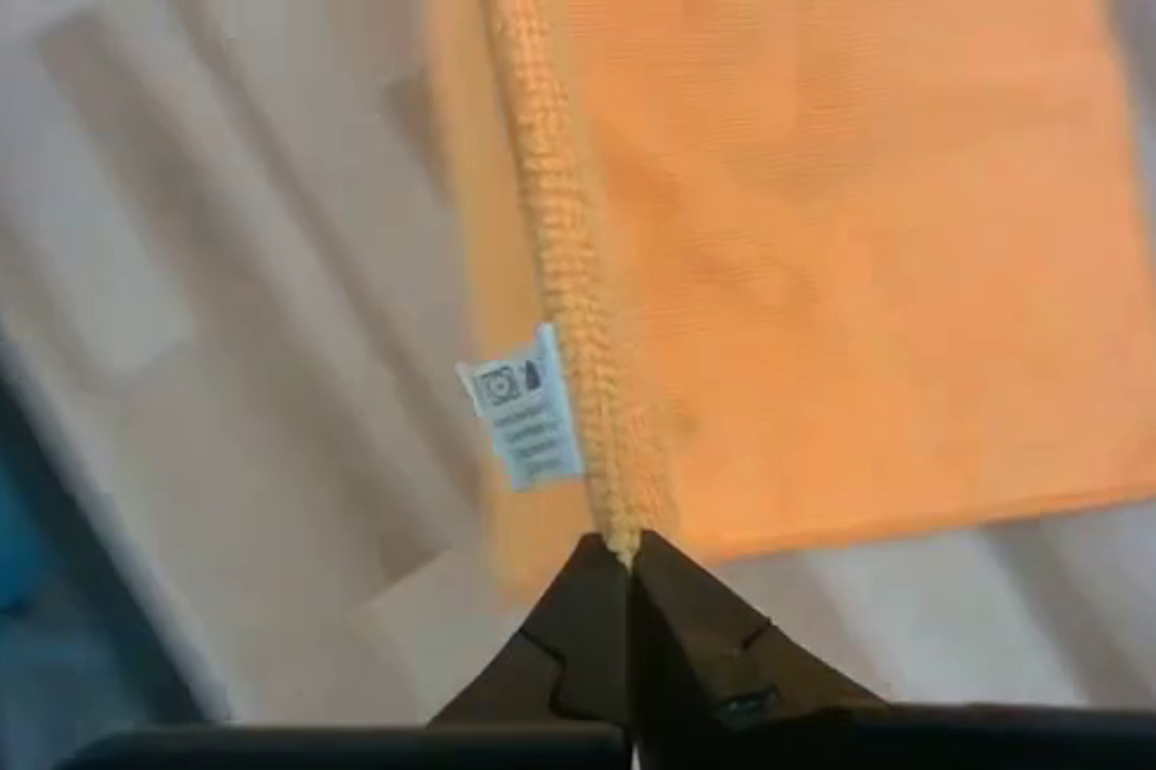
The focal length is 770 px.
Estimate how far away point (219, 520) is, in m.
0.23
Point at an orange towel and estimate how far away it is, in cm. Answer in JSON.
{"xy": [801, 200], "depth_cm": 24.0}
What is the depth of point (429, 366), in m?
0.24
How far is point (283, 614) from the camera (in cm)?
23.3
